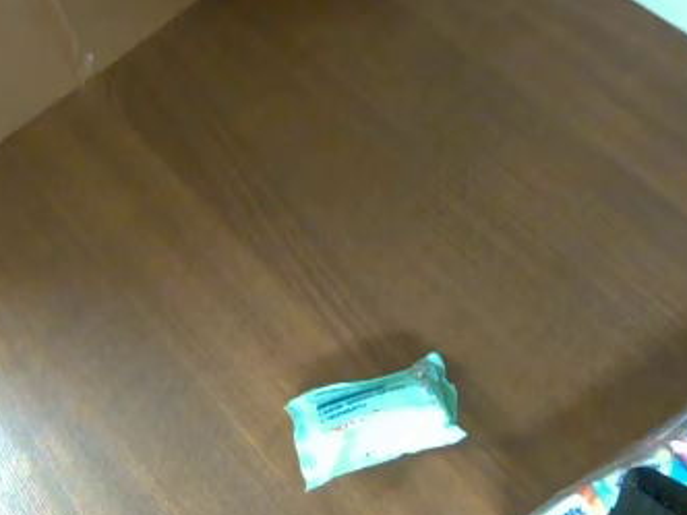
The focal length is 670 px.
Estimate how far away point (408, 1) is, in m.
0.645
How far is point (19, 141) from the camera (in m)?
0.627
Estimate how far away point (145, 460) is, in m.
0.498
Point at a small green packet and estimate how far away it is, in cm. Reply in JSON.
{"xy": [369, 422], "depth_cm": 45.0}
